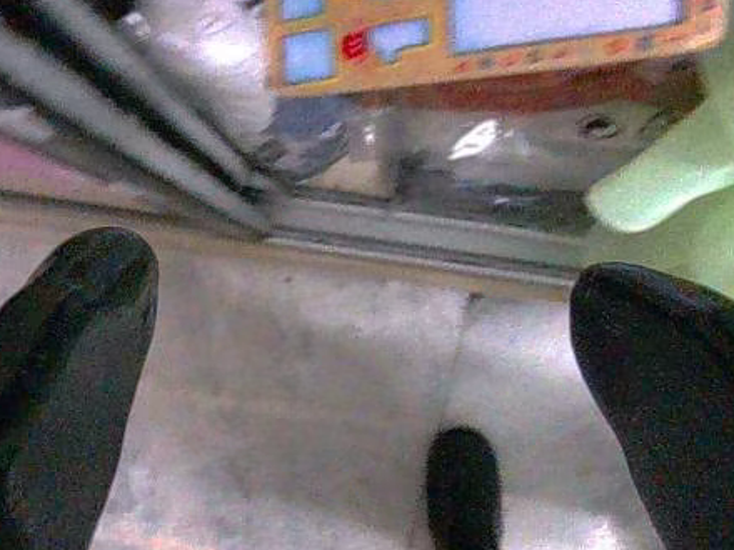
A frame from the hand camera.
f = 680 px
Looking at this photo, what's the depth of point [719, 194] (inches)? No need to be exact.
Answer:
around 11 inches
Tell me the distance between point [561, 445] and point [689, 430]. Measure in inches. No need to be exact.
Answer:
around 24 inches
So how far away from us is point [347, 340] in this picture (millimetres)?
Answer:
around 654 millimetres
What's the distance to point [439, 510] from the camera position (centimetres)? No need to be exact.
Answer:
around 61 centimetres
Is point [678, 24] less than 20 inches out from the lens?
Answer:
yes
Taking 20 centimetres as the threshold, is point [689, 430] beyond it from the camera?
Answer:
no
